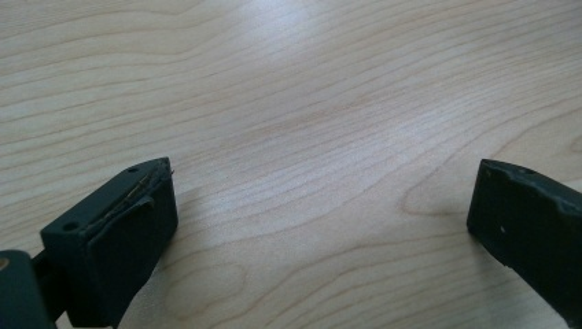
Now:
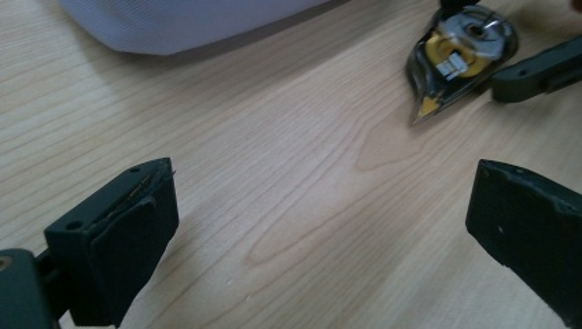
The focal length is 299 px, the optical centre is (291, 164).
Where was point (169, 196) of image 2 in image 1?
on the gripper
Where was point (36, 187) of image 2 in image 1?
[480, 16]
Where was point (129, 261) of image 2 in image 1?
on the gripper
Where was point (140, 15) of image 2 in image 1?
out of view
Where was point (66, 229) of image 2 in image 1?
on the gripper
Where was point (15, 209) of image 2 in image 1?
[470, 27]
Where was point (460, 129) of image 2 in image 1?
out of view
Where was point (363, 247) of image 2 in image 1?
out of view
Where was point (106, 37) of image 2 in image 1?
out of view
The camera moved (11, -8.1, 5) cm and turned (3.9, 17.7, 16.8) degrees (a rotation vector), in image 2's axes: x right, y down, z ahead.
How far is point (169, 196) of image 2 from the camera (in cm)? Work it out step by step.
Same point in image 1: it moves with the camera, so can't triangulate
Depth ~ 8.2 cm
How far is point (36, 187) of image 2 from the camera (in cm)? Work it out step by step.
Same point in image 1: (480, 16)
Lens distortion: small
Without the rotation = (480, 16) rotated by (-3.9, -17.7, -16.8) degrees = (327, 26)
Shift in x = 327 - 36 = 291 px
Pixels from centre = 327 - 291 = 36 px
Depth = (focal length * move right - pixels from centre * move ahead) / shift = (299 * 11 - 36 * 5) / 291 = (3289 - 180) / 291 = 3109 / 291 = 10.7 cm
